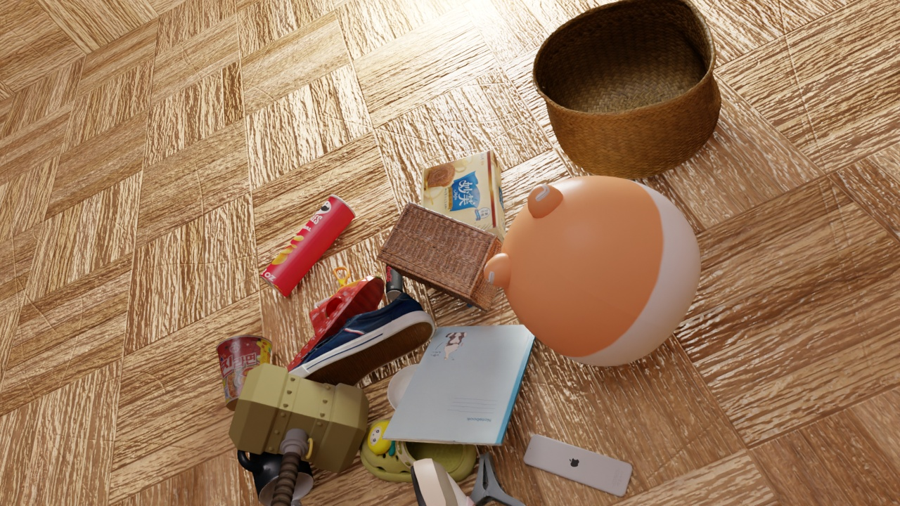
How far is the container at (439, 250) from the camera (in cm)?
108.3
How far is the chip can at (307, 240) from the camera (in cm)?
131.1
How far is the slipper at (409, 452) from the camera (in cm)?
94.8
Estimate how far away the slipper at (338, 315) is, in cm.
113.8
